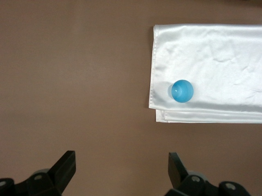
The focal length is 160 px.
What's the distance to the blue cup at (182,90) from the camera position? Report lengths in millimetres. Use a full sentence. From where the picture was taken, the blue cup at (182,90) is about 529 millimetres away.
How far away from the viewer does pixel (217,70) sit? Report lengths in millimetres. Use a full sentence. Relative to the camera, pixel (217,70) sits at a depth of 582 millimetres.
Tell me how far into the scene pixel (116,26) sits, measured from the camera. Report lengths in millimetres. Use a full sentence. From where the picture was taken, pixel (116,26) is about 587 millimetres away.
Pixel (215,97) — depth? Report lengths in millimetres. Use a full sentence. Judging by eye, pixel (215,97) is 588 millimetres from the camera.
What's the distance between pixel (217,70) and the blue cup at (182,90)? Report lengths in millimetres. Use a full sentence. The distance separating pixel (217,70) and the blue cup at (182,90) is roughly 177 millimetres.
